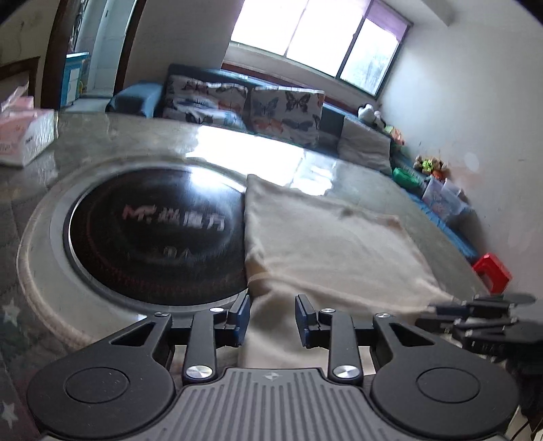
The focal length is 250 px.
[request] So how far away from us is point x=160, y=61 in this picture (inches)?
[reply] 58.4 inches
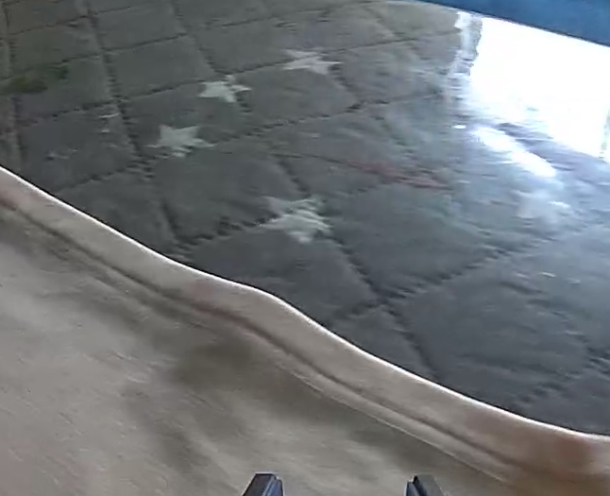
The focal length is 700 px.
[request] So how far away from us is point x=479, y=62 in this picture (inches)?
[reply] 14.3 inches
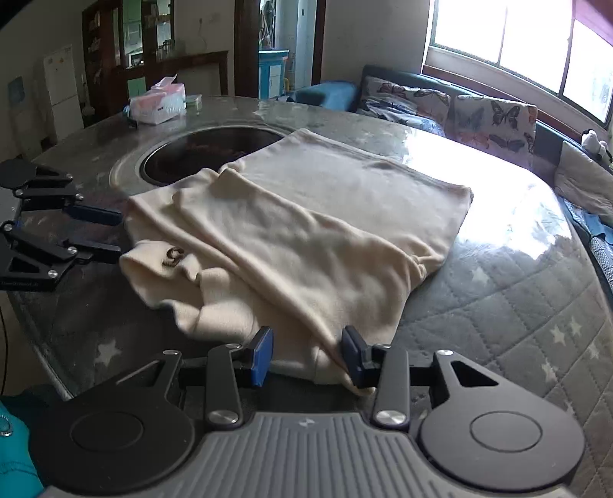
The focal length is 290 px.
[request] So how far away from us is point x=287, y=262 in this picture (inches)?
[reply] 8.3 inches
